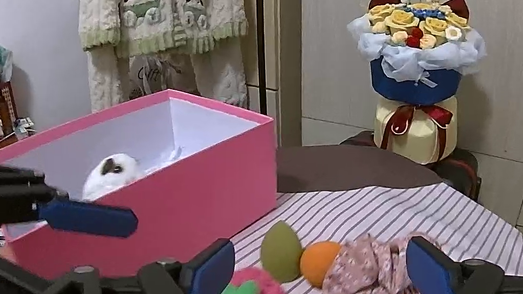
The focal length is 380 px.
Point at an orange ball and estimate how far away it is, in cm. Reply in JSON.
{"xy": [320, 257], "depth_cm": 31.8}
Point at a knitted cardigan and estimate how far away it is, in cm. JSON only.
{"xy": [162, 4], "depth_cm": 99.2}
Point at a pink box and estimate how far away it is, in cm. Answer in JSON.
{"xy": [192, 202], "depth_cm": 32.9}
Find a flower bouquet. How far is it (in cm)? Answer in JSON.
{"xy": [418, 77], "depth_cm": 70.0}
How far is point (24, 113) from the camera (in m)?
1.243
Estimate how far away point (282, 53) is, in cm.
129.4
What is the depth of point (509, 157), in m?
0.916
